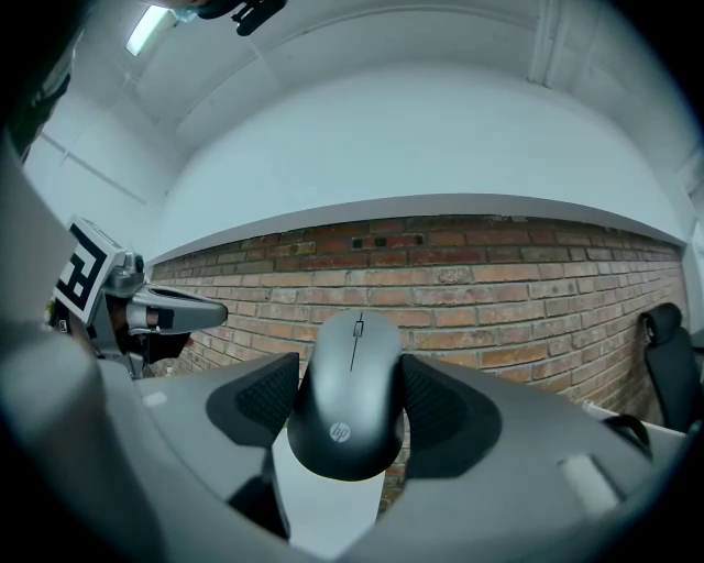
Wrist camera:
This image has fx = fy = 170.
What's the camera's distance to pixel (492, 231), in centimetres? 42.0
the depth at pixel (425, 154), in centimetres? 39.7
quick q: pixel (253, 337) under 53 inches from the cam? yep
